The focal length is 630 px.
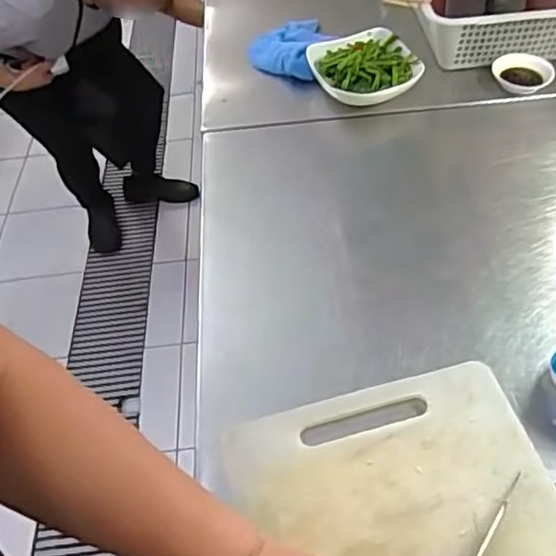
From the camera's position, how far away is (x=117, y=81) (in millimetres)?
1792

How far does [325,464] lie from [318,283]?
220 mm

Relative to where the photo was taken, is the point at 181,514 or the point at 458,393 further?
the point at 458,393

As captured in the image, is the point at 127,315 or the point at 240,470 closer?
the point at 240,470

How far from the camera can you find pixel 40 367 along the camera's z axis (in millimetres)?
400

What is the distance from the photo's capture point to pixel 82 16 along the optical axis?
4.557 ft

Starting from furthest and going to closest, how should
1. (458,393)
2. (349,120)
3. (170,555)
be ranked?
(349,120), (458,393), (170,555)

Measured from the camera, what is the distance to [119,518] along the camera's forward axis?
41.6 centimetres

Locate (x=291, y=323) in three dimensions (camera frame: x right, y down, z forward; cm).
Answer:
(1.6, 4.9, 68.7)

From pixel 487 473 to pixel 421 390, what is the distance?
0.307 ft

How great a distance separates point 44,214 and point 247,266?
1544 mm

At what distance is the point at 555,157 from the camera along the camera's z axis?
79.9cm

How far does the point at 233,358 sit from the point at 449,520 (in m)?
0.27

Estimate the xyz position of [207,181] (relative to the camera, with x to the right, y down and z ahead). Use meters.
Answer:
(-0.092, -0.128, 0.825)

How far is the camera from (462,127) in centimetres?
87.6

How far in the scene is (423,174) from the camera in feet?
2.62

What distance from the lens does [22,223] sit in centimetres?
210.5

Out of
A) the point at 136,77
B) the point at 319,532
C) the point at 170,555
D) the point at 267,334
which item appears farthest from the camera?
the point at 136,77

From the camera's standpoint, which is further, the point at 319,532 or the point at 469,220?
the point at 469,220

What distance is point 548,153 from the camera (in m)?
0.80

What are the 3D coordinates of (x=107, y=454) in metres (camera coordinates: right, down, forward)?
(-0.107, 0.111, 0.415)

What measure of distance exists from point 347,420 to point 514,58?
0.63 metres

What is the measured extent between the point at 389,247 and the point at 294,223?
0.395 feet
